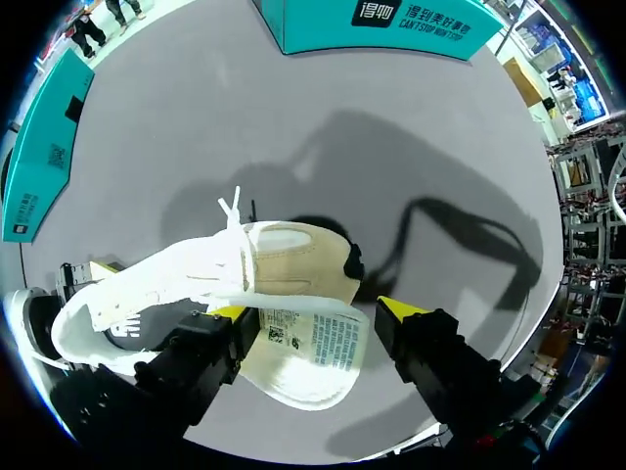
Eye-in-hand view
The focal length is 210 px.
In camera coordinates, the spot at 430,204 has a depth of twenty centimetres.
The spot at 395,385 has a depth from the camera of eighteen centimetres.
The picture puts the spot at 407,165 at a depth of twenty centimetres.
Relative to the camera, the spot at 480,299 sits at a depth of twenty centimetres.
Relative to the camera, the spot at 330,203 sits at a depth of eighteen centimetres.
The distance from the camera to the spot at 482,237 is twenty-one centimetres.
